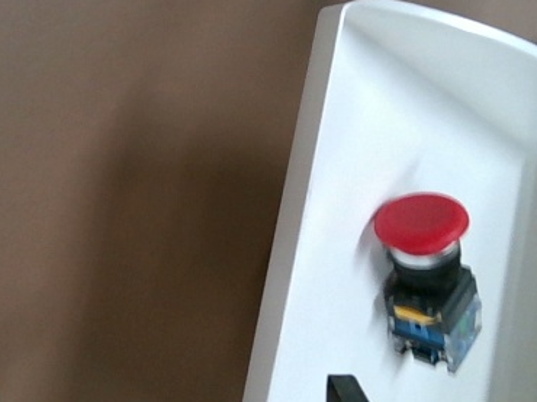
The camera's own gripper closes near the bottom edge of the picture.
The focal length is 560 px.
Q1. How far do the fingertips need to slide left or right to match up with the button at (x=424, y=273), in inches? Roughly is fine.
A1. Right: 5 in.

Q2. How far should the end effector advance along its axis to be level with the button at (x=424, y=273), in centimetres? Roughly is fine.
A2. Roughly 11 cm.

